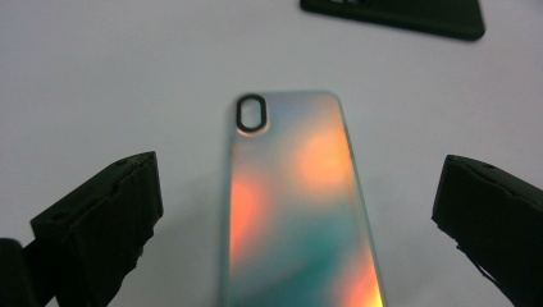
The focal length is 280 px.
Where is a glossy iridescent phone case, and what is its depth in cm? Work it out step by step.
Position in the image: (297, 205)
Endpoints: (224, 198), (361, 198)
Size in pixels = 361 - 224 = 137 px
True size ≈ 7.9 cm
Depth = focal length × true size / size in pixels = 280 × 7.9 / 137 = 16.1 cm
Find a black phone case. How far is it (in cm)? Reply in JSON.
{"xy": [393, 12], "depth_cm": 24.5}
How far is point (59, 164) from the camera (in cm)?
16.9
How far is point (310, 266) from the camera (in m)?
0.140
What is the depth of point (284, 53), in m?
0.227
